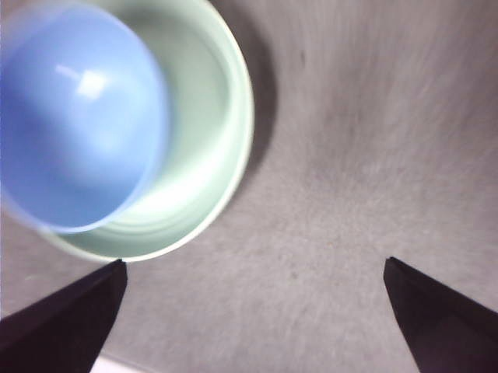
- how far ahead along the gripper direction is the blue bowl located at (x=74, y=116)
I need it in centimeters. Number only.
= 17.0
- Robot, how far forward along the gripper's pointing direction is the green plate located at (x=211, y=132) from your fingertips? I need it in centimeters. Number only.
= 15.4
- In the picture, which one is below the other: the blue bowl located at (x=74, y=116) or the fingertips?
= the fingertips
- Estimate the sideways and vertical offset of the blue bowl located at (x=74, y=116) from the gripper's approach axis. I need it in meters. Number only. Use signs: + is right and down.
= [-0.141, -0.023]
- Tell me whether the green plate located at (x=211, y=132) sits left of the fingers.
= yes
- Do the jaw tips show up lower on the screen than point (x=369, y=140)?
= yes
